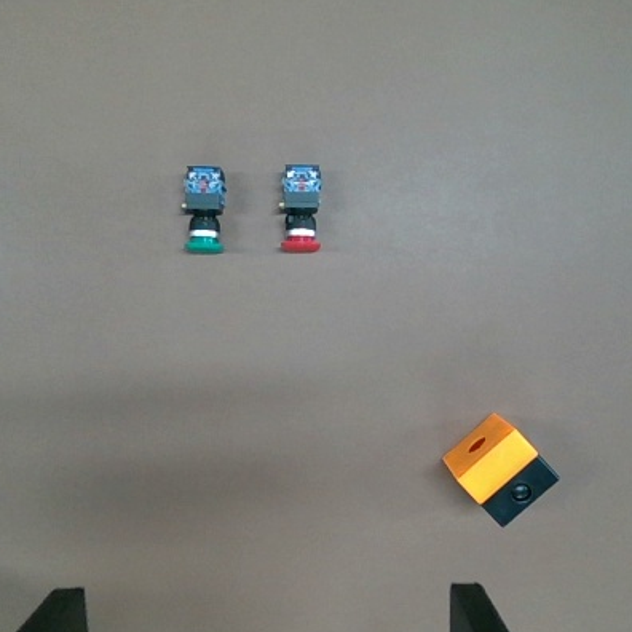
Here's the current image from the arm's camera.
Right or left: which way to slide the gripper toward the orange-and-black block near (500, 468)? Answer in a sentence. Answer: Measured against the claw, the orange-and-black block near (500, 468) lies right.
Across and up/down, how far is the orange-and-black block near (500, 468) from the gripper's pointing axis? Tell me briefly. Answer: It's 0.189 m to the right and 0.076 m down.
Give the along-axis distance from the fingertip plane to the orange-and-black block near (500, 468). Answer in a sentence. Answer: The fingertips would draw even with the orange-and-black block near (500, 468) after a forward move of 0.395 m.
